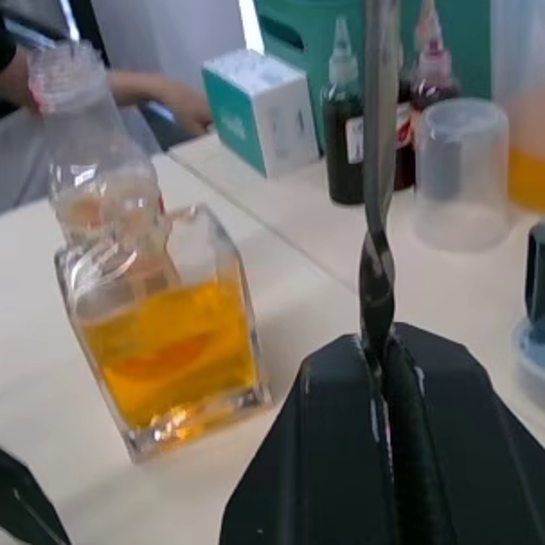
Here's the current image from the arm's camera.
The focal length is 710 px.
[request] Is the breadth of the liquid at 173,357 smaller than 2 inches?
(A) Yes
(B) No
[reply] B
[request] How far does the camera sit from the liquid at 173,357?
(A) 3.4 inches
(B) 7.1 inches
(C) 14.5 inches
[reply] C
